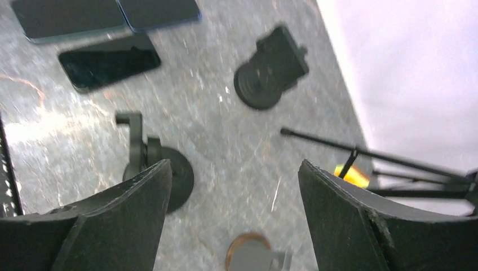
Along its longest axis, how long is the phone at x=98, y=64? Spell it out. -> fourteen centimetres
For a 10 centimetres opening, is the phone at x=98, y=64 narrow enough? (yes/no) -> yes
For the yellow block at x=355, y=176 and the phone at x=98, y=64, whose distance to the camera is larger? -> the yellow block
